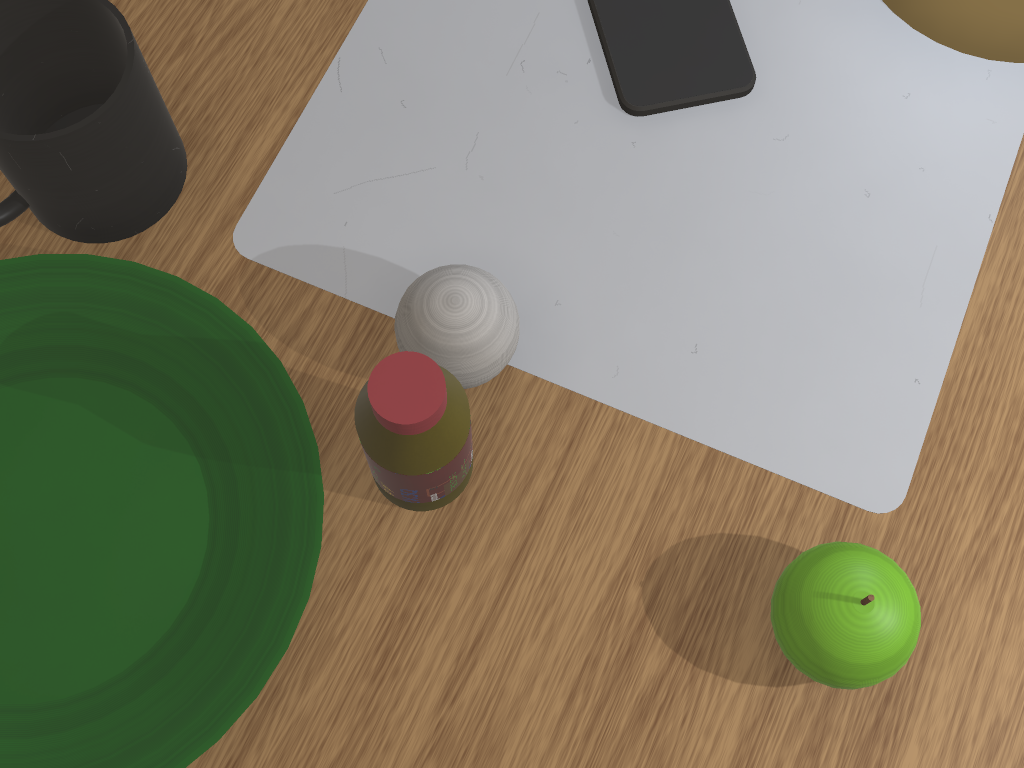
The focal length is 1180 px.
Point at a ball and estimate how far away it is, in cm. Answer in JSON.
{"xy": [459, 322], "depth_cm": 50.5}
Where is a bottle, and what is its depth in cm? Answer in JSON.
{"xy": [415, 431], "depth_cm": 45.4}
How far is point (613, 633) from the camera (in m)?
0.514
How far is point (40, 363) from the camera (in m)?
0.550
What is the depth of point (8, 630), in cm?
50.8
